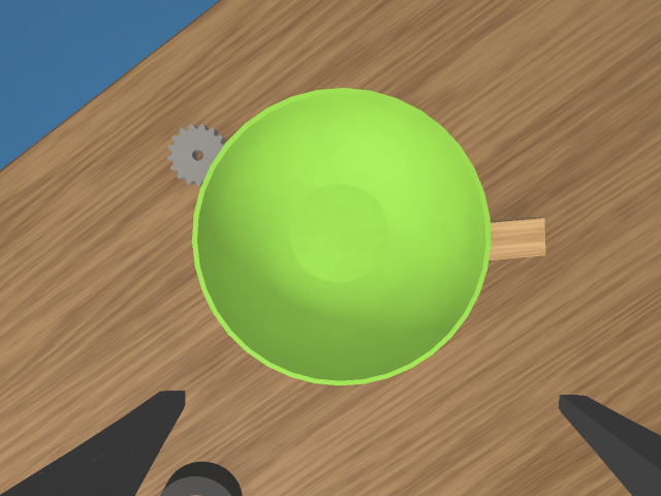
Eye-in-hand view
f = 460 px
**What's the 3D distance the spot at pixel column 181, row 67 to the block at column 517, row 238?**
26 cm.

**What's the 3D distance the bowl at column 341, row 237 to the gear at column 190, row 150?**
12 cm.

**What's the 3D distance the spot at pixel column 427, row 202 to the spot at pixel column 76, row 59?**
105 cm.

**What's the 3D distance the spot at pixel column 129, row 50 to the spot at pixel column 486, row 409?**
106 cm.

